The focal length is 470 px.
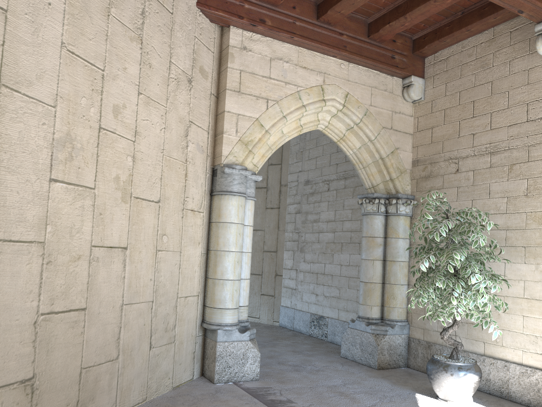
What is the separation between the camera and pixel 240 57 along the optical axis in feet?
13.0

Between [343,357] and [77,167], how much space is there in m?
3.50

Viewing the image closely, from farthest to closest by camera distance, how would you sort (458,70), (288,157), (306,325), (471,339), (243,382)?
(288,157) > (306,325) > (458,70) > (471,339) > (243,382)

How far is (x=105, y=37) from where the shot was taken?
2.69m

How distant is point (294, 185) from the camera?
6927mm

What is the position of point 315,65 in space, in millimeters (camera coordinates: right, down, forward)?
(413, -1471, 4332)

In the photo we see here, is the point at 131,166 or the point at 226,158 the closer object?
the point at 131,166

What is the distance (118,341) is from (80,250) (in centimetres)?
68

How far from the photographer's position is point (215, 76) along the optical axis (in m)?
4.00

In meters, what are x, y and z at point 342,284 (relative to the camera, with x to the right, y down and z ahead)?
(0.87, 0.72, 5.74)

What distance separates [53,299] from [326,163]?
14.6 ft

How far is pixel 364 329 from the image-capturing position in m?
4.72

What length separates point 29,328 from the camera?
2254mm

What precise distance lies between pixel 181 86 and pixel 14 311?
2.01 meters

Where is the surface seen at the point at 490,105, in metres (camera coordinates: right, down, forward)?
(1.93, -1.05, 4.12)

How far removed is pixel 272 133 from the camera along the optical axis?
409cm

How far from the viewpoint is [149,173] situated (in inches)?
124

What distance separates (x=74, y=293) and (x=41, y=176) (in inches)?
25.8

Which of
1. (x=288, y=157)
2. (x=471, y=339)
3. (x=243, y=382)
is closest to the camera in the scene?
(x=243, y=382)

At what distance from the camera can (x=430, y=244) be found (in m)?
3.72

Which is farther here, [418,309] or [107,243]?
[418,309]

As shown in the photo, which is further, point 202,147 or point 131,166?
point 202,147

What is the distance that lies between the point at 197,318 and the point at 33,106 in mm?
2144
